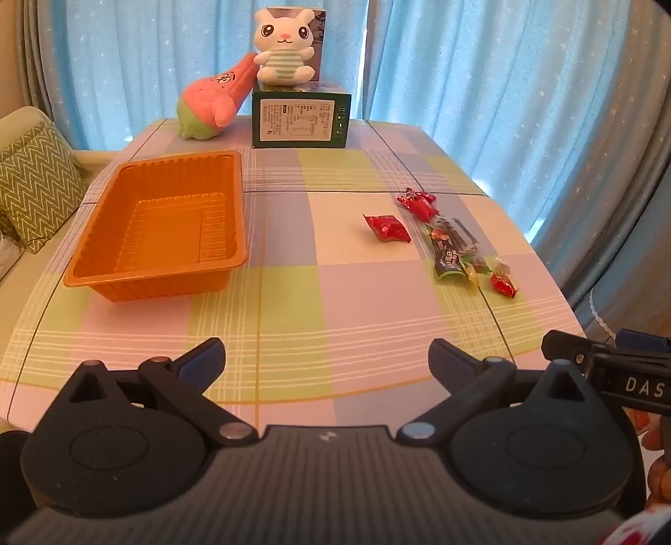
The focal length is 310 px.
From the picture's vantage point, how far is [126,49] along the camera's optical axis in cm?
76.4

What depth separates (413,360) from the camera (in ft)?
1.03

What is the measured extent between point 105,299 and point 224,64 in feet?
2.86

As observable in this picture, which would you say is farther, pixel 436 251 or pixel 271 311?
pixel 436 251

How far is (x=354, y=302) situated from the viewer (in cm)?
36.6

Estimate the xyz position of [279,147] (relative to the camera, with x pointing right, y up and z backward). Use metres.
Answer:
(-0.105, 0.254, -0.637)

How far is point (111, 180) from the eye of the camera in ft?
1.27

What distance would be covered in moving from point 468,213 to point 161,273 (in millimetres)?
509

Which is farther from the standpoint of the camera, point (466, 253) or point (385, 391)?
point (466, 253)

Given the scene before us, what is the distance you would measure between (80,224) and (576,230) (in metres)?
1.61

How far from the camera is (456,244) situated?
0.45 m

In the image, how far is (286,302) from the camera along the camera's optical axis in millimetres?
355

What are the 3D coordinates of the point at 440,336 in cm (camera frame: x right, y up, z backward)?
(13.1, -8.3, -34.1)

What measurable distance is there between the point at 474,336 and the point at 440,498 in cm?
34.5

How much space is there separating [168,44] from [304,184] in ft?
2.59

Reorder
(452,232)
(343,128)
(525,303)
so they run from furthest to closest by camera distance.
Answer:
(343,128) → (452,232) → (525,303)

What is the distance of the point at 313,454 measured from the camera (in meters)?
0.05

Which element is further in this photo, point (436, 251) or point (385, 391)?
point (436, 251)

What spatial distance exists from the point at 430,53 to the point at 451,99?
0.17m

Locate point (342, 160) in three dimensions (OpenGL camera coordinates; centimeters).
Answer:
(2.9, 21.5, -62.1)

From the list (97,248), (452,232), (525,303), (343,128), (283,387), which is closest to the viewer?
(283,387)

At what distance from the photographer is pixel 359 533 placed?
0.113 feet

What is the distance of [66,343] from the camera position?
0.862ft
